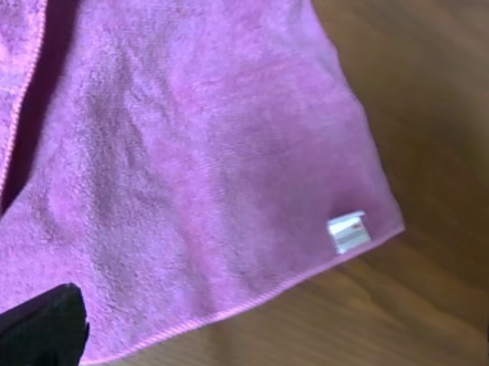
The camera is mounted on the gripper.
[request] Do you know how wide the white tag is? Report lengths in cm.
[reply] About 2.2 centimetres.
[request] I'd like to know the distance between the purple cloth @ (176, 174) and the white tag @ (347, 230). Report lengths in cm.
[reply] Just about 11.2 centimetres.
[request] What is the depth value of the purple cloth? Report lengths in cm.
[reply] The depth is 24.8 centimetres.
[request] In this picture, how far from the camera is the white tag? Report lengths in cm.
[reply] 26.6 centimetres, roughly.
